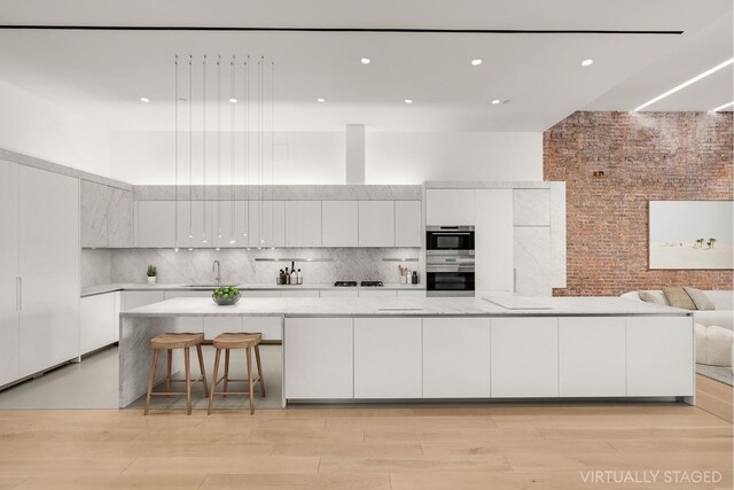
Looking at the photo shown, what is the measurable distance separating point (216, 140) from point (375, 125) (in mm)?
2534

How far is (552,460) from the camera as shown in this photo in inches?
112

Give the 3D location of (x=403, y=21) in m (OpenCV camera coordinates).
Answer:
(0.30, -1.85, 3.66)

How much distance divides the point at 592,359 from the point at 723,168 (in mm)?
6049

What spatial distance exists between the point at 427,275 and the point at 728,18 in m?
4.33

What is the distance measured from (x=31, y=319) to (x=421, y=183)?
17.6ft

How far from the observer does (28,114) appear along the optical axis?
17.4ft

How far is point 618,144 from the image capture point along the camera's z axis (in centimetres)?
749

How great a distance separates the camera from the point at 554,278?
22.2 feet

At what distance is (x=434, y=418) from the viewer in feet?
11.8

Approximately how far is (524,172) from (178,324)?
5.62m

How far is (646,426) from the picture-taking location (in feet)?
11.2

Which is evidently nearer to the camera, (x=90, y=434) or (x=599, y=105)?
(x=90, y=434)

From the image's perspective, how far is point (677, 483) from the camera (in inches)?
102

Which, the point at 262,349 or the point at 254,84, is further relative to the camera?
the point at 262,349

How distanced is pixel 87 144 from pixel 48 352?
3.13 meters

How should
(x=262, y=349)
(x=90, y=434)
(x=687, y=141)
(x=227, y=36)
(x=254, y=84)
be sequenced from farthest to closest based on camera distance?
(x=687, y=141) → (x=262, y=349) → (x=254, y=84) → (x=227, y=36) → (x=90, y=434)

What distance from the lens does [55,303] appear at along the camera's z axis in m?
4.96

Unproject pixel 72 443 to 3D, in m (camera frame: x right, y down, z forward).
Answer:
(-2.08, 1.41, 3.14)

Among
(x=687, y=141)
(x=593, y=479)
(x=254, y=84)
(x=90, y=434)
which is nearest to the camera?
(x=593, y=479)

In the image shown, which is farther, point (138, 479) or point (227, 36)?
point (227, 36)

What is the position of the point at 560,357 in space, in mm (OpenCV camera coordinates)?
(1667, 969, 3818)

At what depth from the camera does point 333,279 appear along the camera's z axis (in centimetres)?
702
